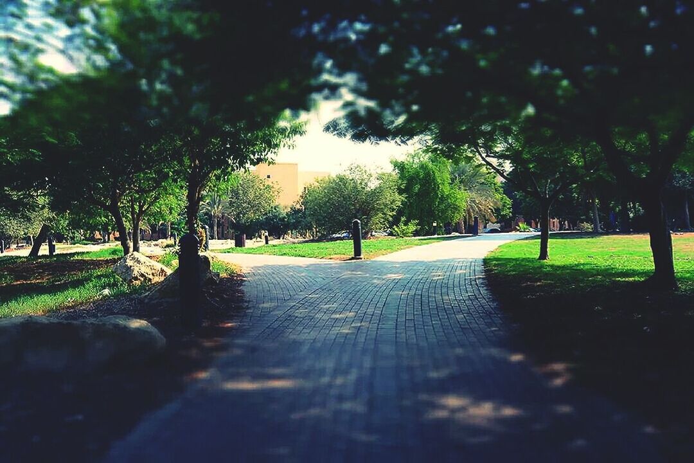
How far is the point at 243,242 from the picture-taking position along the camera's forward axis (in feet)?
114

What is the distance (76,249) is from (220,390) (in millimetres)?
36056

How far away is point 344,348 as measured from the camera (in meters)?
5.64

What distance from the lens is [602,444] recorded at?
318 centimetres

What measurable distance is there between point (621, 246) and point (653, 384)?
60.8 ft

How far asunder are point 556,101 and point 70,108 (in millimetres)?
4407

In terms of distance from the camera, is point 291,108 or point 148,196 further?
point 148,196

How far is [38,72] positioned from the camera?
5.14m

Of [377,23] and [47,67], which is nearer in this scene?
[377,23]

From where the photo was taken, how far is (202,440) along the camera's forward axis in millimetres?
3334

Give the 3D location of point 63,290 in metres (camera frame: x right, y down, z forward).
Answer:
(-6.55, 1.36, 12.09)

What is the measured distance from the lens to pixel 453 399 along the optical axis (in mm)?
4031

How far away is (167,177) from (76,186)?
7.70 ft

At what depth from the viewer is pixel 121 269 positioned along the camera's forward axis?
12.0 meters

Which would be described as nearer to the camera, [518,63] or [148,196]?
[518,63]

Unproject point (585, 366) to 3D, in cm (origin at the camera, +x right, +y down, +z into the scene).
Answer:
(220, 124, 483)

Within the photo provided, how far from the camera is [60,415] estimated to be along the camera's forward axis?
3.88m

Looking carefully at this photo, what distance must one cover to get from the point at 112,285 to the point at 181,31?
8725 mm

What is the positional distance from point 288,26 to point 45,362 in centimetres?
372

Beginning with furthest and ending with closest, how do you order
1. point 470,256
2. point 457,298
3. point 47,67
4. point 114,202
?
point 470,256 > point 114,202 > point 457,298 > point 47,67

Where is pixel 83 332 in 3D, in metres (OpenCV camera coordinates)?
(-2.51, 0.97, 5.00)

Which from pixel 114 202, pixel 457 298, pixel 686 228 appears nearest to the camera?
pixel 457 298

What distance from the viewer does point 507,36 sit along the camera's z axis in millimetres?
4180
